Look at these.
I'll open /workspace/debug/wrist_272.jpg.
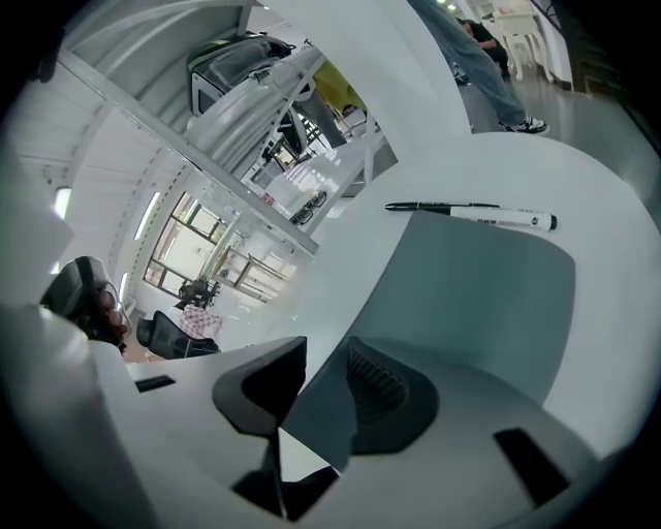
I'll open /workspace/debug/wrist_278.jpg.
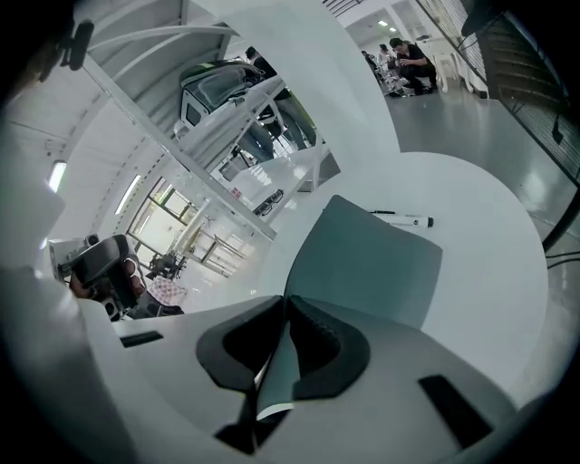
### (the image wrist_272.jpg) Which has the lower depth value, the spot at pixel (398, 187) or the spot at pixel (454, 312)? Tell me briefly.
The spot at pixel (454, 312) is the nearer one.

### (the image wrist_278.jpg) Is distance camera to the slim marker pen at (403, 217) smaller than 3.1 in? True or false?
False.

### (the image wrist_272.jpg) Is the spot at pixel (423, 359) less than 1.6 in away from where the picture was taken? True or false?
False.

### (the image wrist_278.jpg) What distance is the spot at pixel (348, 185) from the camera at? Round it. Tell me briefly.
It's 12 in away.

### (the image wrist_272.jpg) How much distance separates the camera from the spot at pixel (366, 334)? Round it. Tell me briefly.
The camera is 5 in from the spot at pixel (366, 334).

